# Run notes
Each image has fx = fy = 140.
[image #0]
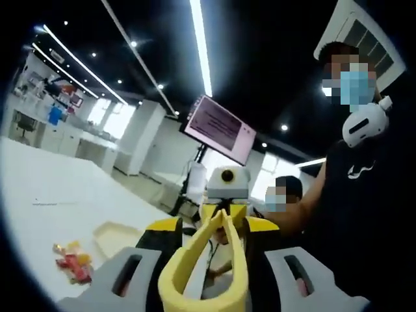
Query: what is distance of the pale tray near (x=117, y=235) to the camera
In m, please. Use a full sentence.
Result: From the lens, the pale tray near (x=117, y=235) is about 0.34 m away.
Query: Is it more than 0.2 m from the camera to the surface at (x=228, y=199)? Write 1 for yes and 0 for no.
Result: 1
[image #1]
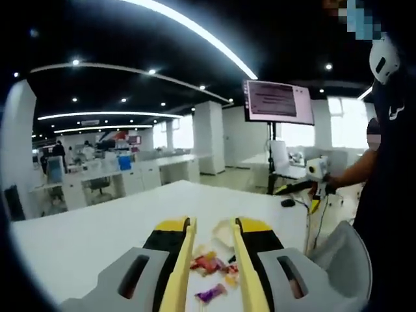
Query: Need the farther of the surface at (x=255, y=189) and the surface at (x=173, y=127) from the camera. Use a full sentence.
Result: Of the pair the surface at (x=255, y=189) and the surface at (x=173, y=127), the one farther out is the surface at (x=173, y=127).
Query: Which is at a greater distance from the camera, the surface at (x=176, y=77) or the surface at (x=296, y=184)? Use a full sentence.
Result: In terms of distance to the camera, between the surface at (x=176, y=77) and the surface at (x=296, y=184) the larger belongs to the surface at (x=176, y=77).
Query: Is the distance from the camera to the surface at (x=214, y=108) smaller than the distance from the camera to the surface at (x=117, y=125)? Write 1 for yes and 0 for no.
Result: 1
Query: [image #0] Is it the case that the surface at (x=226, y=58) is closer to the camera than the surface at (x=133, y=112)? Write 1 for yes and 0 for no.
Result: 1
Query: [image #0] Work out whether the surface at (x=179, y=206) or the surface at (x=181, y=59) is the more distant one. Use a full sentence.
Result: Of the surface at (x=179, y=206) and the surface at (x=181, y=59), the one with the larger depth is the surface at (x=181, y=59).
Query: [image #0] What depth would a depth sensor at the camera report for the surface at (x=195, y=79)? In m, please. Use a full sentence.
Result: From the lens, the surface at (x=195, y=79) is about 2.75 m away.
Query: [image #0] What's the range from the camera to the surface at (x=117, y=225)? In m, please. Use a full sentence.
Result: The image puts the surface at (x=117, y=225) at a depth of 0.37 m.
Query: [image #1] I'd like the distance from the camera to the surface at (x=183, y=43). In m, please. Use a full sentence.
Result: From the look of it, the surface at (x=183, y=43) is 1.77 m from the camera.
